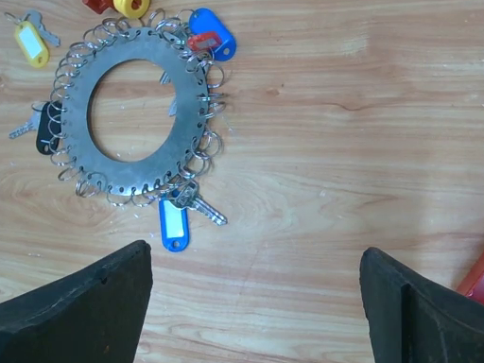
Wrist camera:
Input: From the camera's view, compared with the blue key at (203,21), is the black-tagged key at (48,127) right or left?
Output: left
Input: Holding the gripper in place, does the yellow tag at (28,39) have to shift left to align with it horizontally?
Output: No
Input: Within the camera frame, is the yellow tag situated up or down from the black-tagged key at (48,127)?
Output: up
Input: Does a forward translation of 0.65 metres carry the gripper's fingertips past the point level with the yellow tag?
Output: Yes
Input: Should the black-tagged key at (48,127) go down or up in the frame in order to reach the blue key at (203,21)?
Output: up
